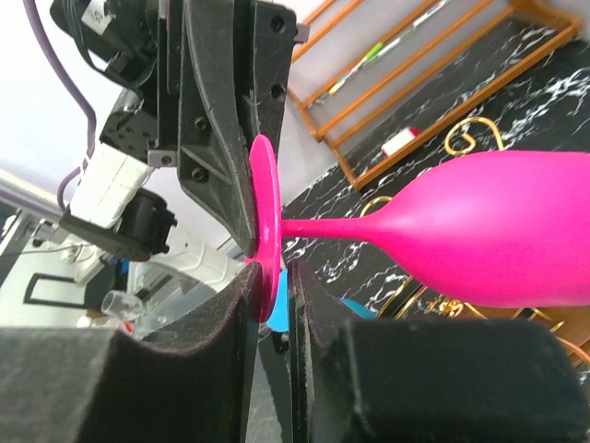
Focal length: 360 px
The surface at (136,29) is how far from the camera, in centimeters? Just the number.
23.3

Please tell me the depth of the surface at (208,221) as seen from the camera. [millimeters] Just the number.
978

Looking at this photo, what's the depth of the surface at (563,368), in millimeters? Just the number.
32

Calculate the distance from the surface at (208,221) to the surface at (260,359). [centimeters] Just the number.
40.0

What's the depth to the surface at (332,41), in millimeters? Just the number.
740

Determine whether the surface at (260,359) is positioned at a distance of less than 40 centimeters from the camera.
Nope

